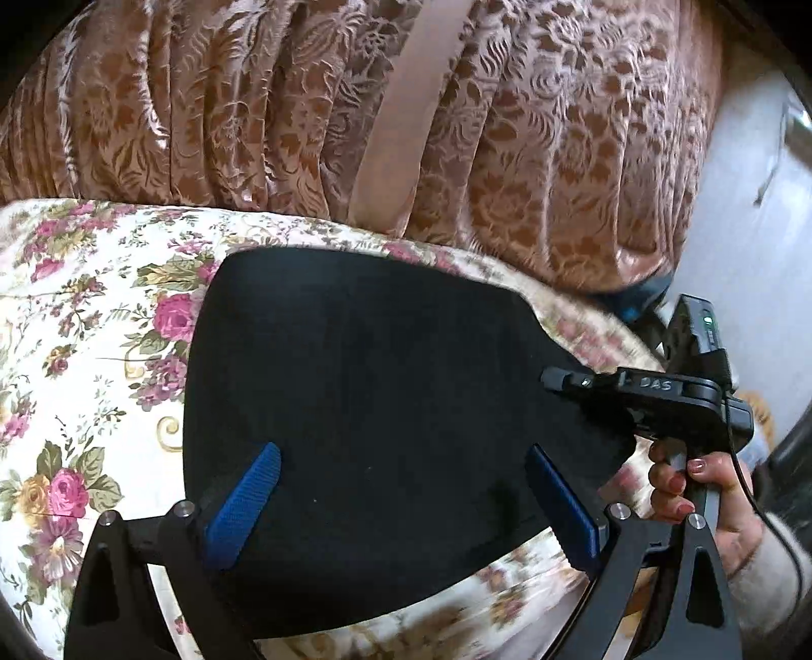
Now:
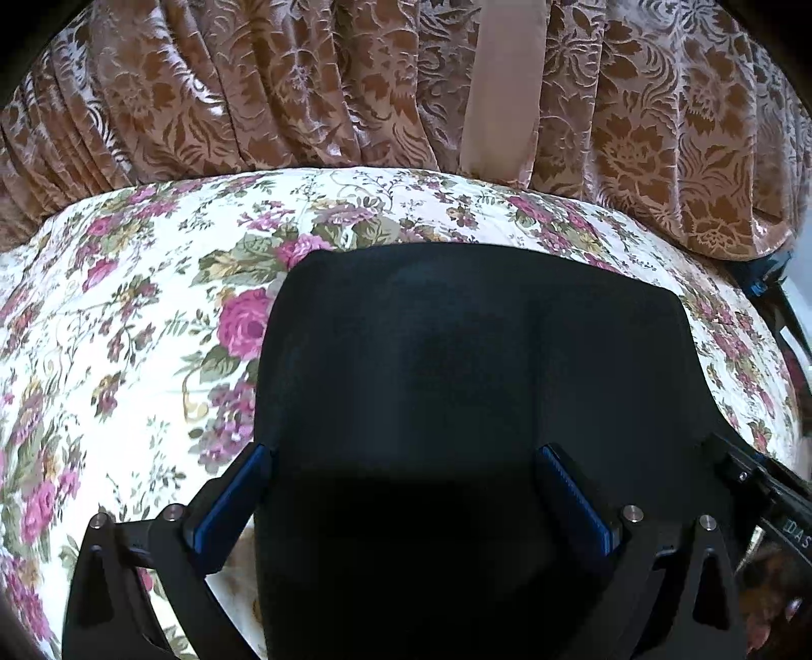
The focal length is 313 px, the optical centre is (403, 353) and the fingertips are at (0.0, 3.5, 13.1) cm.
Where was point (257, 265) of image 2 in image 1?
[183, 278]
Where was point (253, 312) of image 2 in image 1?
[180, 310]
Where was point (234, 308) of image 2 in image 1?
[166, 306]
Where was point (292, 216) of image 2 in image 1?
[210, 246]
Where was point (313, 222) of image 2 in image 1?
[226, 252]
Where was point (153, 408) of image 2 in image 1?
[99, 370]
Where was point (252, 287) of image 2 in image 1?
[180, 292]
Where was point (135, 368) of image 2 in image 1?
[85, 341]
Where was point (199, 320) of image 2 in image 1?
[139, 311]
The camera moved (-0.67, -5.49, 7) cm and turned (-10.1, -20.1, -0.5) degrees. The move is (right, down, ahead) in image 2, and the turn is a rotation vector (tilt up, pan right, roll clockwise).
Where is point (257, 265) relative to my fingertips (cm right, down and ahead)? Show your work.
Same point in image 1: (183, 278)
Lens distortion: too large to triangulate
Depth ≈ 22.1 cm
Right of the camera ≈ -11.6 cm
Down from the camera ≈ -7.0 cm
From the fingertips = (right, down, depth) - fingertips = (-11.6, -7.0, 22.1) - (0.0, 3.5, 13.1) = (-11.6, -10.5, 9.0) cm
Would the fingertips close on that exact spot? no
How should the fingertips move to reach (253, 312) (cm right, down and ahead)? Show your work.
Same point in image 1: (180, 310)
Lens distortion: too large to triangulate
Depth ≈ 19.2 cm
Right of the camera ≈ -10.1 cm
Down from the camera ≈ -2.7 cm
From the fingertips = (right, down, depth) - fingertips = (-10.1, -2.7, 19.2) - (0.0, 3.5, 13.1) = (-10.1, -6.2, 6.1) cm
Would the fingertips close on that exact spot? no
